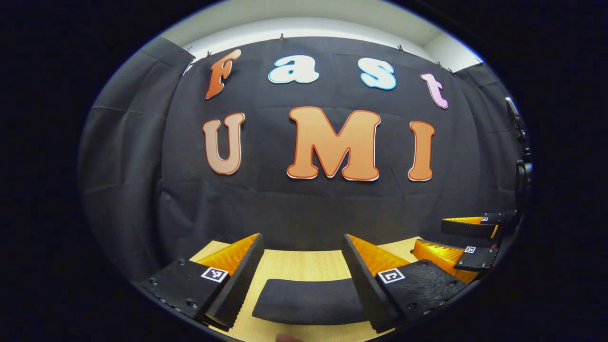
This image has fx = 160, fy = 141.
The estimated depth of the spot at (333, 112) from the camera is 21.6 inches.
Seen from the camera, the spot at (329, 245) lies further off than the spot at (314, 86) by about 3.3 inches.
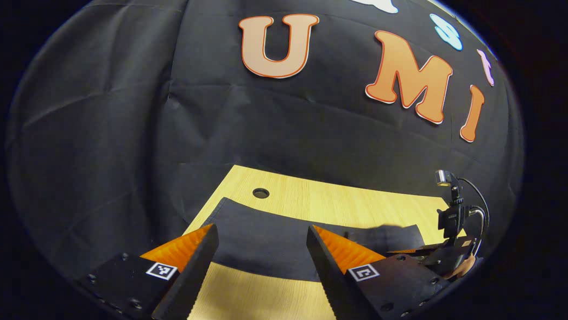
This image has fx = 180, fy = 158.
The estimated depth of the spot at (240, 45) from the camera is 18.0 inches.
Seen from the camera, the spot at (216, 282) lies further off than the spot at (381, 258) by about 6.1 inches.
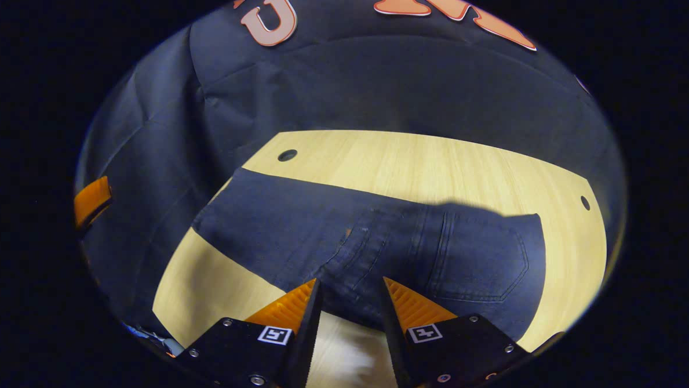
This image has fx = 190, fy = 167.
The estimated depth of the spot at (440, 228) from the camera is 9.3 inches.
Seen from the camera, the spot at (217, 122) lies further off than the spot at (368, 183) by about 9.4 inches.
